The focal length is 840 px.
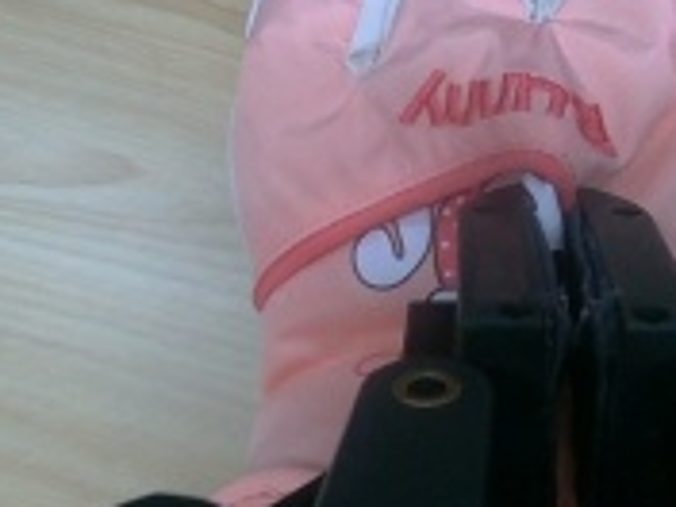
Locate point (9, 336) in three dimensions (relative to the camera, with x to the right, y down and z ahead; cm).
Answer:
(-7.3, 1.9, 20.3)

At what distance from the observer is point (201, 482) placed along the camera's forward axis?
0.185 meters

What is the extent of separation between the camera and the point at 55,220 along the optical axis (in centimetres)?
21.6

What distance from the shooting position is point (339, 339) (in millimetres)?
120

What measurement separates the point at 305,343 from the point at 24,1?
17.3 centimetres

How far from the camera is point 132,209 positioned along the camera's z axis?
0.217 metres

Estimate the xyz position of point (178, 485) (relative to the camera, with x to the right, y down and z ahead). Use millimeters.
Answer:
(-33, 49, 186)

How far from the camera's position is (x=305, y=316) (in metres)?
0.122

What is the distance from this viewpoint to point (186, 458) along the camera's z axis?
18.8 centimetres

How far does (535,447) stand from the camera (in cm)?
7.8

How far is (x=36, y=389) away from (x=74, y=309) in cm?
2.0

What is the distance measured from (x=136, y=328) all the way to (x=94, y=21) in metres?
0.095

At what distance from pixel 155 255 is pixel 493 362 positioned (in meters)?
0.146

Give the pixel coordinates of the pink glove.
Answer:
[555,109]

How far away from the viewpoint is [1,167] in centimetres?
22.4

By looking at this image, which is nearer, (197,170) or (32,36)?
(197,170)
